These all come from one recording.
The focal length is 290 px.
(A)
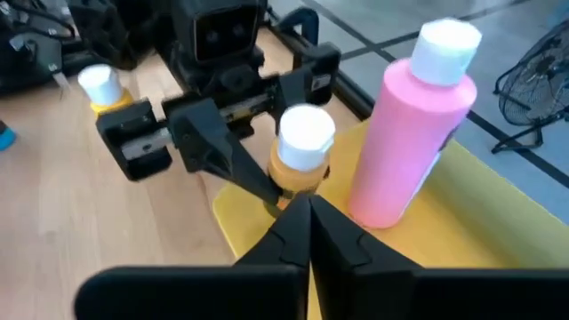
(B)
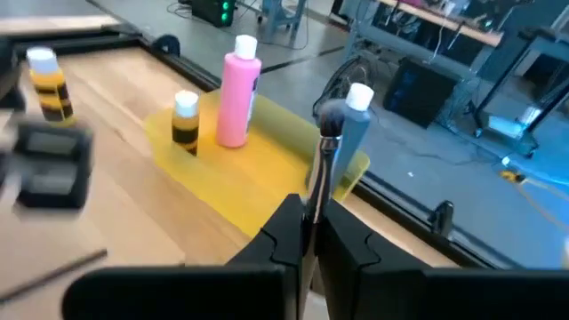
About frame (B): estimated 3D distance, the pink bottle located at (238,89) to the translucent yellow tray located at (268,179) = 13.3 centimetres
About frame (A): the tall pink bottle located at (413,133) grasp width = 4.1 centimetres
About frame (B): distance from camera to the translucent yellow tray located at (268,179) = 42.2 centimetres
